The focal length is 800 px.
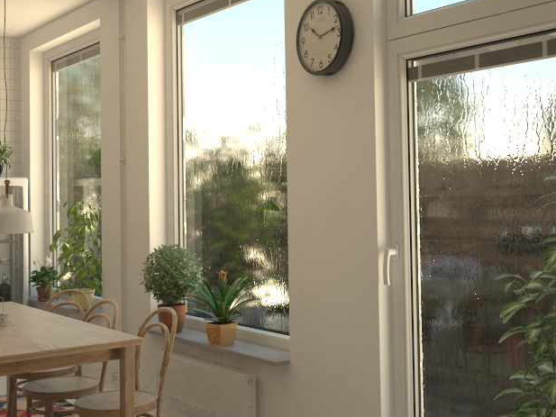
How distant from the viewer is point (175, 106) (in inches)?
213

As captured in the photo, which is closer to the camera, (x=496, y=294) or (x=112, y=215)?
(x=496, y=294)

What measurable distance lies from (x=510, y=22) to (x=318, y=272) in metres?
1.53

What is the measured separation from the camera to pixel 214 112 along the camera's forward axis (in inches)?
198

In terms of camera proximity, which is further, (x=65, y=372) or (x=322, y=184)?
(x=65, y=372)

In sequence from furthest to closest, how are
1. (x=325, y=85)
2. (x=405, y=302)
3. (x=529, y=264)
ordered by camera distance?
(x=325, y=85) → (x=405, y=302) → (x=529, y=264)

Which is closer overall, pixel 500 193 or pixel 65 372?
pixel 500 193

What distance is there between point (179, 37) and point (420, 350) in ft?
9.39

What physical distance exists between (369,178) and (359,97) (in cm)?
38

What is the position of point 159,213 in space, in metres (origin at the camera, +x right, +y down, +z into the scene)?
(-0.80, 0.03, 5.43)

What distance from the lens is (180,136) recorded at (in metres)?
5.39

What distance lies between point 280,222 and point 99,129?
8.38ft

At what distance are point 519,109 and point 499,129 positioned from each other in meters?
0.12

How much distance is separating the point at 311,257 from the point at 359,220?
0.40 metres

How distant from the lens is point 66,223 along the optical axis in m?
7.05

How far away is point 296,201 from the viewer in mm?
4073

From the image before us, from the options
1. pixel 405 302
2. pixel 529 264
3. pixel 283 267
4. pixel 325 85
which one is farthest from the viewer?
pixel 283 267

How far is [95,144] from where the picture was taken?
652cm

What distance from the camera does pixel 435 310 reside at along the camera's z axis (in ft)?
11.4

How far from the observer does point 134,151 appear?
5.55 metres

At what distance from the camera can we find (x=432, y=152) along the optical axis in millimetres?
3465

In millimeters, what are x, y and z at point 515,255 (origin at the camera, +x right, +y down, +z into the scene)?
(934, 183, 3126)

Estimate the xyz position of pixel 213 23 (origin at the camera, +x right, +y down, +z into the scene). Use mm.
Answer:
(-411, -1171, 5029)
